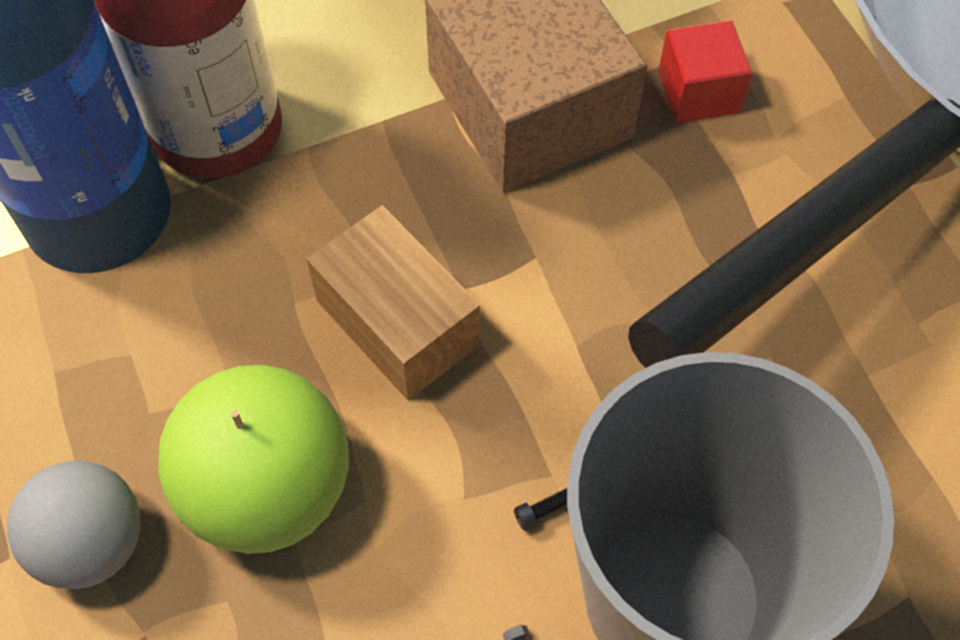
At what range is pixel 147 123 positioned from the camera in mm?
482

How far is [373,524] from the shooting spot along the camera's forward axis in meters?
0.434

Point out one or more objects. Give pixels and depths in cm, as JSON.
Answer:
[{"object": "ball", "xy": [73, 524], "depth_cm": 39.2}, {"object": "block", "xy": [395, 301], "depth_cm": 43.8}]

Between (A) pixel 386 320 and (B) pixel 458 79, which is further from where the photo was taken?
(B) pixel 458 79

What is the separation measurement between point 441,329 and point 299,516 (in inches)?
3.32

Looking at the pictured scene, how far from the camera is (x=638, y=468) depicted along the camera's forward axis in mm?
393

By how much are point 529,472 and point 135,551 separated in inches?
5.60

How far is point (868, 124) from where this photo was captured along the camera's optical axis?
0.515 m

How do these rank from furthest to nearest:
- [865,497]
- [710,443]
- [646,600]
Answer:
[646,600] > [710,443] > [865,497]

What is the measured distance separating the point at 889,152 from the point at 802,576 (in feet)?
0.536

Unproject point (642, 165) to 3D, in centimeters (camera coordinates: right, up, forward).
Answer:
(6.7, 6.4, 50.5)

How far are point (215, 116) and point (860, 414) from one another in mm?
268

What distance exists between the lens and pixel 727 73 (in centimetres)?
49.2

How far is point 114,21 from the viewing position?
1.391 feet

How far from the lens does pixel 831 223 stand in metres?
0.424

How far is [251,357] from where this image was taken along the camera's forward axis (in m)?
0.464

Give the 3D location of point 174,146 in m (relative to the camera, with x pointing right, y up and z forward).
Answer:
(-0.121, 0.069, 0.484)

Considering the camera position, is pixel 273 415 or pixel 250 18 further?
pixel 250 18
